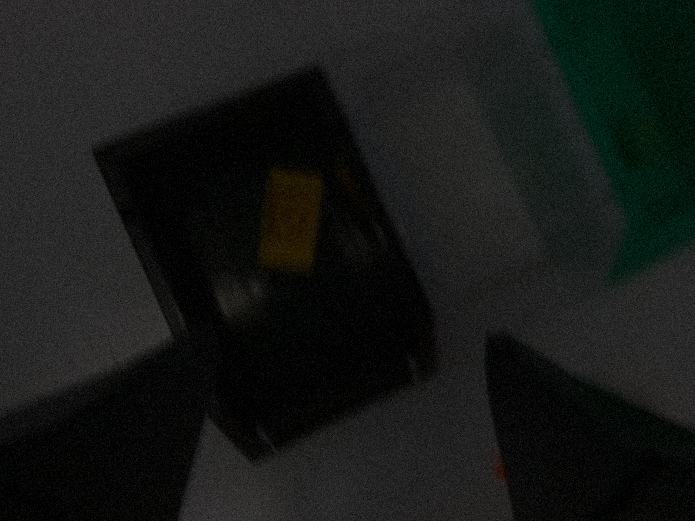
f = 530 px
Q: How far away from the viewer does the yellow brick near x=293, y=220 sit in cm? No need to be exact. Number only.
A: 32
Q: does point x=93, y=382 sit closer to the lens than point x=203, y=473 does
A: yep
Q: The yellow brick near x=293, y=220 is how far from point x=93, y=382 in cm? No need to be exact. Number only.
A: 22
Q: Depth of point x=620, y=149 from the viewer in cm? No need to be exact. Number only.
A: 37
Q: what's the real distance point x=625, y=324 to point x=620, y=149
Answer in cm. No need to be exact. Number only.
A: 12
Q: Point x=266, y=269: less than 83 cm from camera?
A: yep
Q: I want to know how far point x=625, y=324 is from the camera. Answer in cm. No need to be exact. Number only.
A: 36
